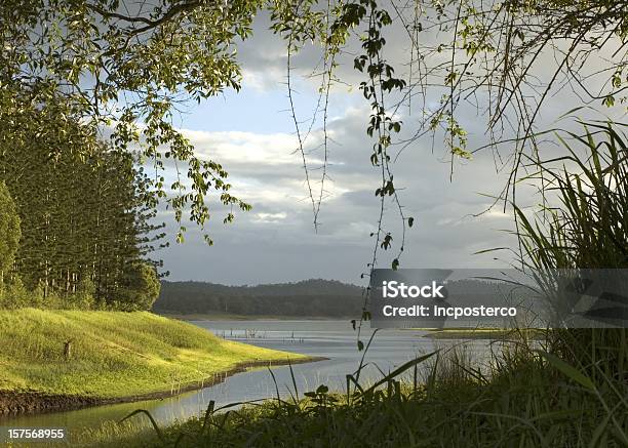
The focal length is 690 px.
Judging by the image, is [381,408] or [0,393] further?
[0,393]

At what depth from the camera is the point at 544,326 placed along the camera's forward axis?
341 cm

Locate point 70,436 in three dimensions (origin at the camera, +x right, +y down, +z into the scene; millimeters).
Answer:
(-5907, 5149, 16828)

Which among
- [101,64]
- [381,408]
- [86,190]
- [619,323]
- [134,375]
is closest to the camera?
[381,408]

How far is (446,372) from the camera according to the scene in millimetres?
7992

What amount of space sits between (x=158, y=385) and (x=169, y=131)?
21.2 meters

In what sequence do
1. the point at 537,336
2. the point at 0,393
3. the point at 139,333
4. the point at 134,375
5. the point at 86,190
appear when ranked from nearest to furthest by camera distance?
1. the point at 537,336
2. the point at 0,393
3. the point at 134,375
4. the point at 139,333
5. the point at 86,190

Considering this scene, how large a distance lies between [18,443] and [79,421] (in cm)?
560

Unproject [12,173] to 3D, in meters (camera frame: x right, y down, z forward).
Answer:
(-16.89, -2.82, 38.94)

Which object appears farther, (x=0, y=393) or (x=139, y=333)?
(x=139, y=333)

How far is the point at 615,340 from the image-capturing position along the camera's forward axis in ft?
9.77

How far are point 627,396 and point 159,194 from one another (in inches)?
271

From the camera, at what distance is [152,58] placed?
7.90 meters

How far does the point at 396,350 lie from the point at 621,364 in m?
73.0

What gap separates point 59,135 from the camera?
7.34 meters

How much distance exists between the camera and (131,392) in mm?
26141

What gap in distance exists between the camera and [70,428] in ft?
63.2

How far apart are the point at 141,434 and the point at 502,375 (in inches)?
420

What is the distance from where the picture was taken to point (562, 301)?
124 inches

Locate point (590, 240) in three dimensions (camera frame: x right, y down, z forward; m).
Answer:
(1.30, 0.08, 3.25)

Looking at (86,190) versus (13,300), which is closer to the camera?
(13,300)

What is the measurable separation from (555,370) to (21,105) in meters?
6.37

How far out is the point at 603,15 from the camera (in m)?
4.49
